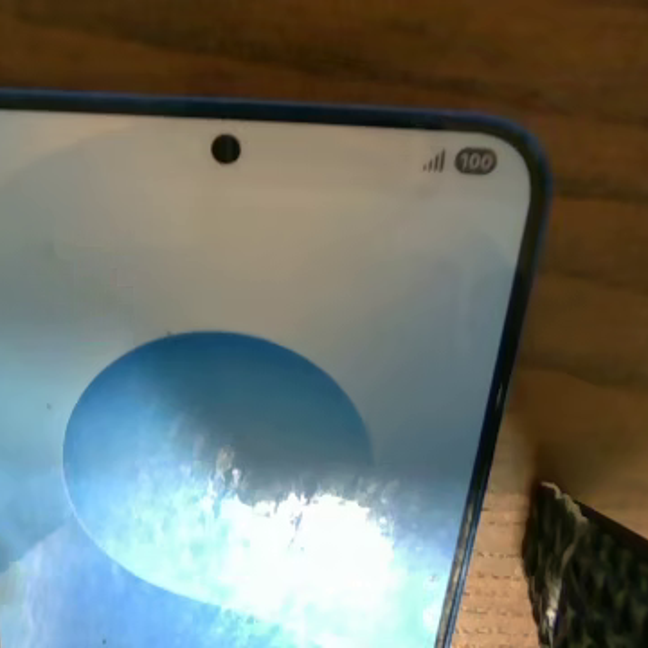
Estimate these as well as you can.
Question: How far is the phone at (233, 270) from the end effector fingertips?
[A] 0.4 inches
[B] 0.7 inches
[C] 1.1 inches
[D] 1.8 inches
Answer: D

